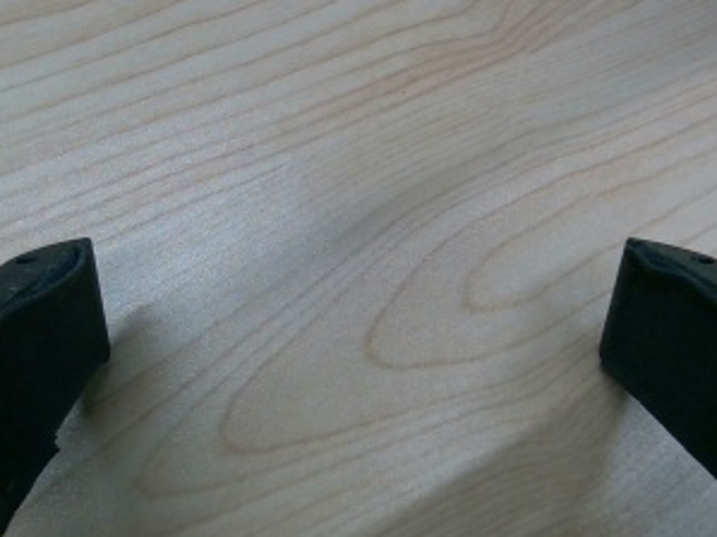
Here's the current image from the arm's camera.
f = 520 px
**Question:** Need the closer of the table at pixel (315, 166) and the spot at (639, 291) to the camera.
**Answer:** The spot at (639, 291).

